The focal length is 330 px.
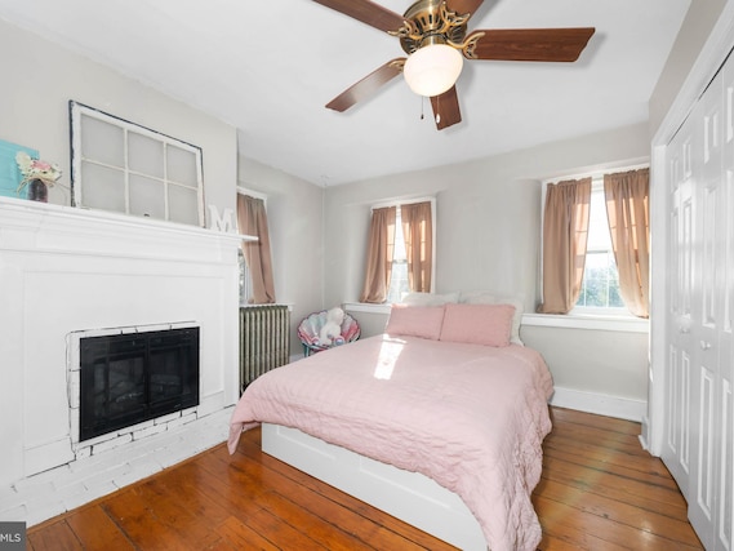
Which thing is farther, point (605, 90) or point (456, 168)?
point (456, 168)

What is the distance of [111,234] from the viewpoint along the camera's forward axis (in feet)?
6.62

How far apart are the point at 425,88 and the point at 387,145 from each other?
6.85 feet

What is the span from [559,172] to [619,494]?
2.59 meters

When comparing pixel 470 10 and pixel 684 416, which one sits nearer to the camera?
pixel 470 10

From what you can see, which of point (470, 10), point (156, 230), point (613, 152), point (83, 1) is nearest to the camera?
point (470, 10)

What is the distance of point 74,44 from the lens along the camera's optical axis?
74.0 inches

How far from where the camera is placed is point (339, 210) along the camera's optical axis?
4575mm

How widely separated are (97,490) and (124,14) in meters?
2.54

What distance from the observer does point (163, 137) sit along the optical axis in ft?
7.78

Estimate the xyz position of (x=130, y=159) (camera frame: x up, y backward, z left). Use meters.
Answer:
(0.80, -2.20, 1.63)

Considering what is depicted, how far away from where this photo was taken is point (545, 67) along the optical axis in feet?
7.00

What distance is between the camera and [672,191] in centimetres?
212

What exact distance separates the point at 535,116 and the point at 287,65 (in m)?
2.00

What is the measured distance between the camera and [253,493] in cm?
178

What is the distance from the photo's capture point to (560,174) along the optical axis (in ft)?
10.8

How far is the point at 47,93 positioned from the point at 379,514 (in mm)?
2967

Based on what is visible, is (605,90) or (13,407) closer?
(13,407)

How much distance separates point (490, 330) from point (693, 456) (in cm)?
139

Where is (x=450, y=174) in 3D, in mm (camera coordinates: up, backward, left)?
(1137, -3810, -934)

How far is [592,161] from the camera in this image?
307cm

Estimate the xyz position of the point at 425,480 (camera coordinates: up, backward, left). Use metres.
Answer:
(-0.96, -1.57, -0.27)

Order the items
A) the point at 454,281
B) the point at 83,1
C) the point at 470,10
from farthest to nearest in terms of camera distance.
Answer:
1. the point at 454,281
2. the point at 83,1
3. the point at 470,10
